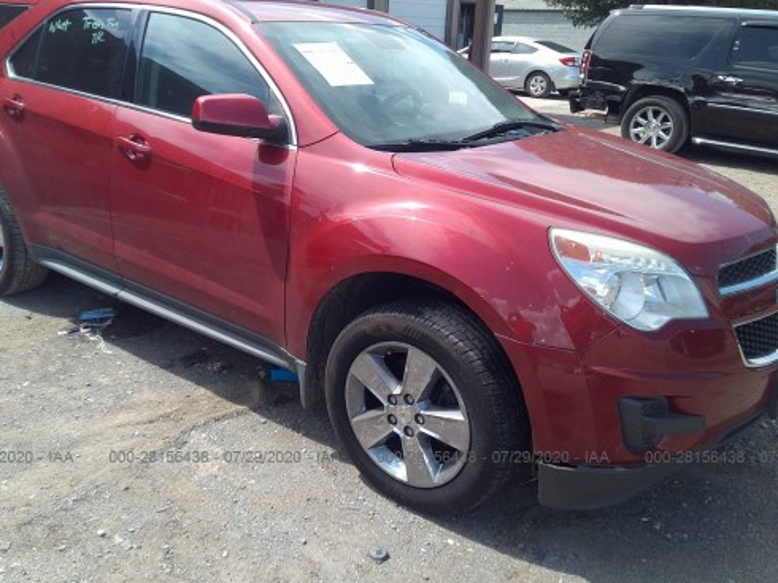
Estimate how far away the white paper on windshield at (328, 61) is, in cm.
327.5
